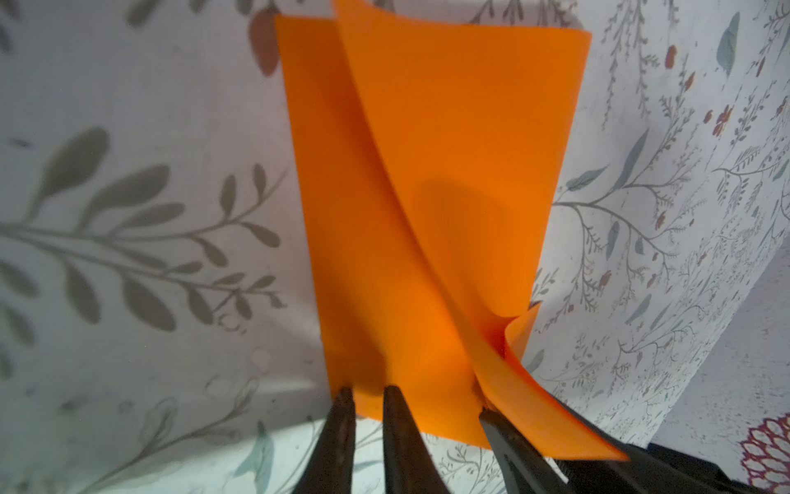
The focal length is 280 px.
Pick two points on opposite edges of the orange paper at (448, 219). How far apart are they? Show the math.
True span ≈ 15.3 cm
Edge pixels: (432, 23), (467, 442)
Apparent span = √((467 - 432)² + (442 - 23)²) = 420 px
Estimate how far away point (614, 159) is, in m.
0.123
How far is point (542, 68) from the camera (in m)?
0.083
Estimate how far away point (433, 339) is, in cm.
10.0
